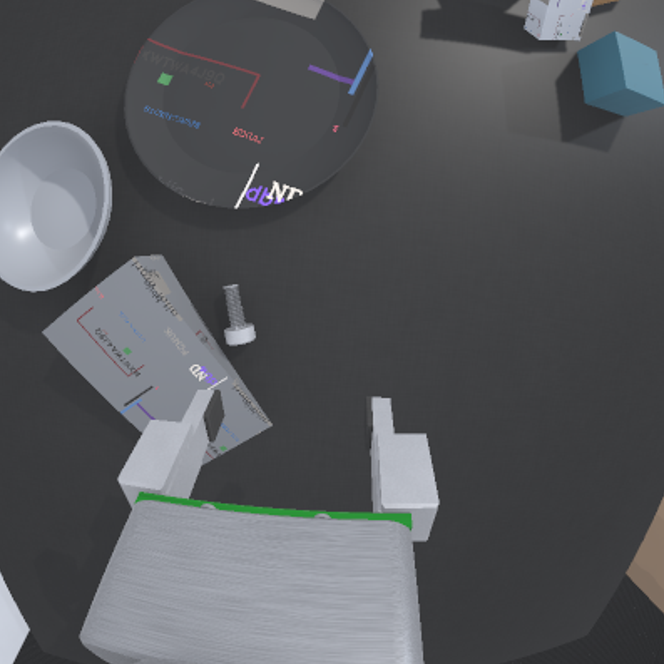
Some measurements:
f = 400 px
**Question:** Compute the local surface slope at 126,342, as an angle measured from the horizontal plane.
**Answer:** 20 deg

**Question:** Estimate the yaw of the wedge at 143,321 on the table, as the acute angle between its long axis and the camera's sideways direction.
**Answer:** 60 deg

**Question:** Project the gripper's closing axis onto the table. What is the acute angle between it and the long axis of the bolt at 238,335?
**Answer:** 80 deg

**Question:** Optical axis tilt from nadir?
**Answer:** 13 deg

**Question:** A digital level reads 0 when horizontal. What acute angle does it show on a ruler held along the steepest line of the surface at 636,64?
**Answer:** 0 deg

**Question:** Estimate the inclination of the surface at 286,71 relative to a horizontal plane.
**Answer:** 0 deg

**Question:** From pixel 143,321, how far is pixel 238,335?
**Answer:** 2 in

